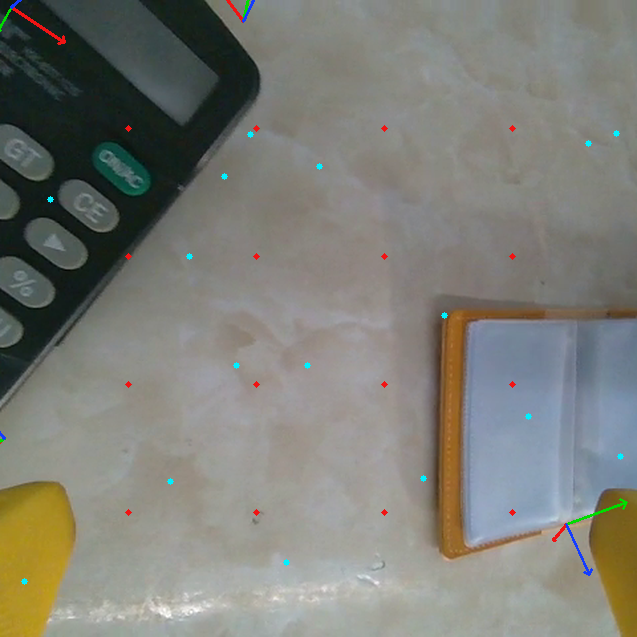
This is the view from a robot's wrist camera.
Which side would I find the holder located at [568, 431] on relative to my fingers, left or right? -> right
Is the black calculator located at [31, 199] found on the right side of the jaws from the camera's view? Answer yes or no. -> No
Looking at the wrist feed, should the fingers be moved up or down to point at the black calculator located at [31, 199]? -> up
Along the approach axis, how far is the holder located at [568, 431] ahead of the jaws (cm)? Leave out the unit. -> 12.6
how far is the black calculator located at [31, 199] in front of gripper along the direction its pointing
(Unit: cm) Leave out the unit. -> 7.3
